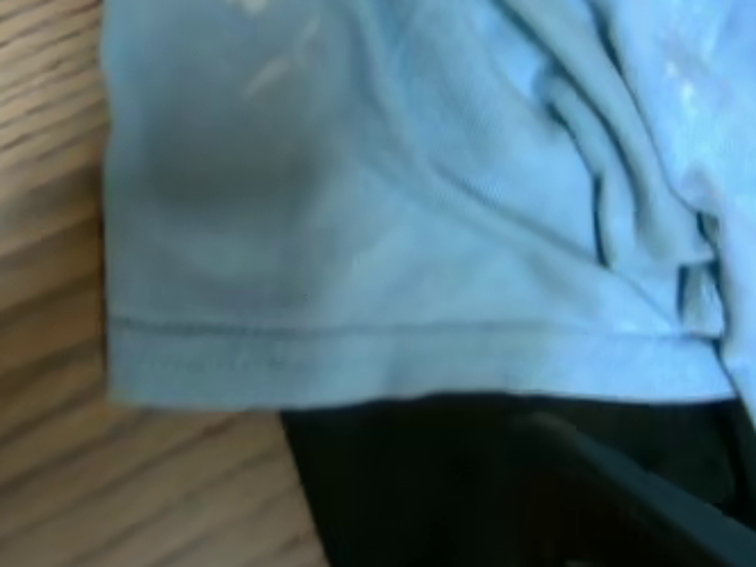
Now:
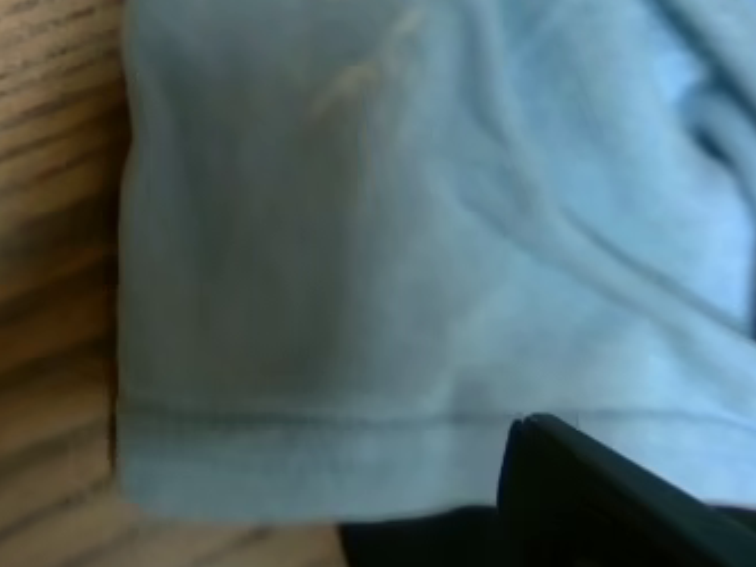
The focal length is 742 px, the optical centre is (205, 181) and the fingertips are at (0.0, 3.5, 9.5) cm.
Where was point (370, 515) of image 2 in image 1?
[300, 404]
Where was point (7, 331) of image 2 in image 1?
[24, 270]
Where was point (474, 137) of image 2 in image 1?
[365, 113]
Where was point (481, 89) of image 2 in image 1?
[367, 77]
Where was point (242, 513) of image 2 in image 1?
[201, 403]
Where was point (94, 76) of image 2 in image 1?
[81, 80]
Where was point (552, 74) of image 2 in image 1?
[421, 64]
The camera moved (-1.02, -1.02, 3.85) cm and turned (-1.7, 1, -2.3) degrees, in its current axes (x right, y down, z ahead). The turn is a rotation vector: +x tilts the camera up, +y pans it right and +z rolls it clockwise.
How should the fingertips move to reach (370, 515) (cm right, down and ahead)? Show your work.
Match in image 1: (300, 404)
Lens distortion: small
Without the rotation = (300, 404) rotated by (1.7, -1, 2.3) degrees = (278, 383)
Shift in y = 383 - 515 = -132 px
Pixels from centre = 383 - 181 = 202 px
Depth = (focal length · move down - pixels from centre · move ahead) / shift = (742 · (-1.02) - 202 · 3.85) / (-132) = (-756.84 - 777.7) / (-132) = -1534.54 / (-132) = 11.6 cm
Right of the camera = (x - centre x) · depth / focal length = (370 - 205) · 11.6 / 742 = 2.6 cm
Down from the camera = (y - centre y) · depth / focal length = (515 - 181) · 11.6 / 742 = 5.2 cm
From the fingertips = (right, down, depth) - fingertips = (2.6, 5.2, 11.6) - (0.0, 3.5, 9.5) = (2.6, 1.7, 2.1) cm
Between the fingers? no
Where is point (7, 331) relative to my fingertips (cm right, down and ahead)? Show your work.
Match in image 1: (24, 270)
Lens distortion: small
Without the rotation = (24, 270) rotated by (1.7, -1, 2.3) degrees = (8, 240)
Shift in y = 240 - 331 = -91 px
Pixels from centre = 240 - 181 = 59 px
Depth = (focal length · move down - pixels from centre · move ahead) / shift = (742 · (-1.02) - 59 · 3.85) / (-91) = (-756.84 - 227.15) / (-91) = -983.99 / (-91) = 10.8 cm
Right of the camera = (x - centre x) · depth / focal length = (7 - 205) · 10.8 / 742 = -2.9 cm
Down from the camera = (y - centre y) · depth / focal length = (331 - 181) · 10.8 / 742 = 2.2 cm
From the fingertips = (right, down, depth) - fingertips = (-2.9, 2.2, 10.8) - (0.0, 3.5, 9.5) = (-2.9, -1.3, 1.3) cm
Between the fingers? no
